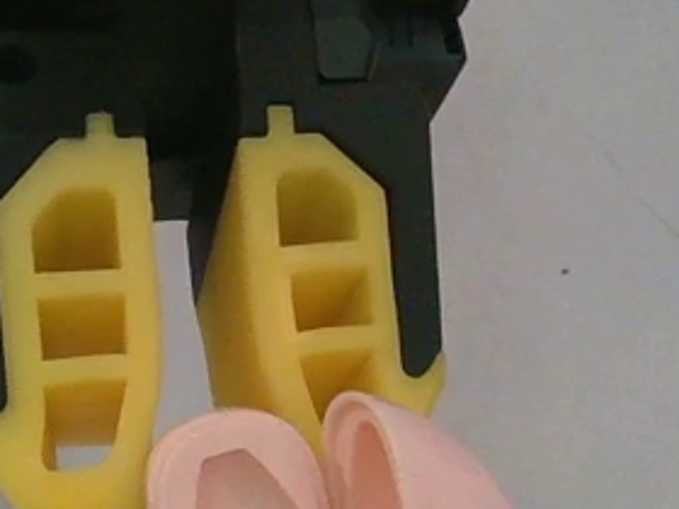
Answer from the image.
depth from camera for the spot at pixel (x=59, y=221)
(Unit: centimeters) 12.1 centimeters.
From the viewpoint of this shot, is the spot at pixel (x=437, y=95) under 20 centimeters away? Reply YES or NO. YES.
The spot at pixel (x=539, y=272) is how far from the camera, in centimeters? 39.5 centimeters.
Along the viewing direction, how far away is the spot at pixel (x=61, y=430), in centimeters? 11.8 centimeters.
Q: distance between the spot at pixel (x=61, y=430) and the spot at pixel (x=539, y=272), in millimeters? 301 millimeters.
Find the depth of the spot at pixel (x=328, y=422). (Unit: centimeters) 10.9 centimeters.
